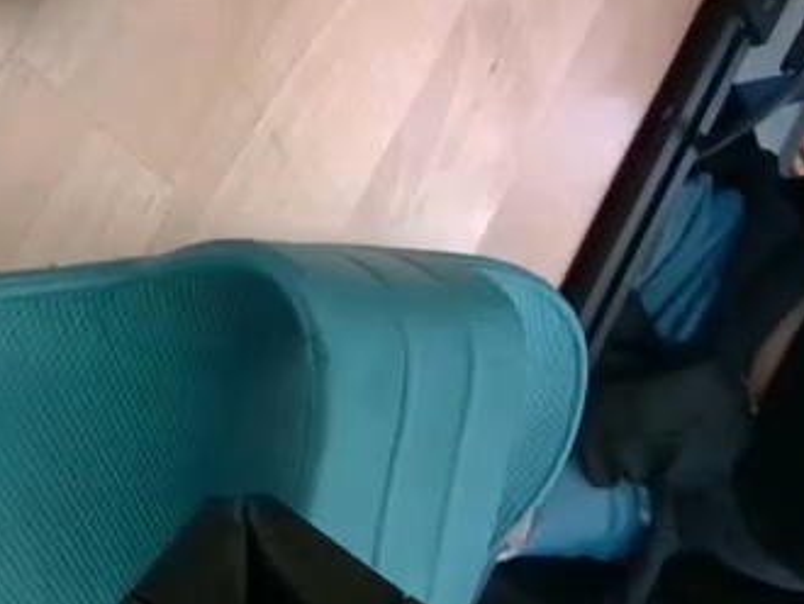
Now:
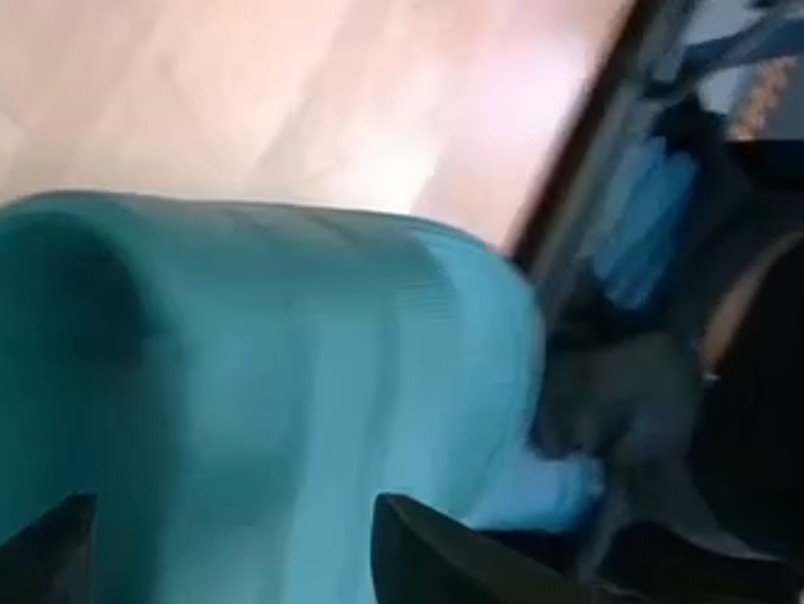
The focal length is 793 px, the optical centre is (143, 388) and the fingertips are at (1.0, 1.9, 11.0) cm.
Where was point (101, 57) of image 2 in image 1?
[230, 128]
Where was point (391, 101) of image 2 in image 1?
[460, 158]
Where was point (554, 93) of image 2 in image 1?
[604, 146]
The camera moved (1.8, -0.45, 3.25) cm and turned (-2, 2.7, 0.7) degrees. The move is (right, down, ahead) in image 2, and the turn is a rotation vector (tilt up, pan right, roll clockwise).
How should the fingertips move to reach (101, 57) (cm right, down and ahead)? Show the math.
Same point in image 1: (230, 128)
Lens distortion: small
With the camera's turn undone = (230, 128) rotated by (2, -2.7, -0.7) degrees = (190, 97)
Disparity in x = 190 - 101 = 89 px
Pixels from centre = 190 - 143 = 47 px
Depth = (focal length × move right - pixels from centre × move ahead) / disparity = (793 × 1.8 - 47 × 3.25) / 89 = (1427.4 - 152.75) / 89 = 1274.65 / 89 = 14.3 cm
Right of the camera = (x - centre x) × depth / focal length = (101 - 143) × 14.3 / 793 = -0.8 cm
Down from the camera = (y - centre y) × depth / focal length = (57 - 388) × 14.3 / 793 = -6.0 cm
Offset = (right, down, depth) - fingertips = (-0.8, -6.0, 14.3) - (1.0, 1.9, 11.0) = (-1.8, -7.9, 3.3) cm
Between the fingers? no
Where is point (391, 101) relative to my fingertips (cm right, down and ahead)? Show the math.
Same point in image 1: (460, 158)
Lens distortion: small, but there's too little parallax to triangulate reliably
Estimated depth ≈ 18.3 cm
Right of the camera = (x - centre x) × depth / focal length = (391 - 143) × 18.3 / 793 = 5.7 cm
Down from the camera = (y - centre y) × depth / focal length = (101 - 388) × 18.3 / 793 = -6.6 cm
Offset = (right, down, depth) - fingertips = (5.7, -6.6, 18.3) - (1.0, 1.9, 11.0) = (4.7, -8.5, 7.3) cm
Between the fingers? no
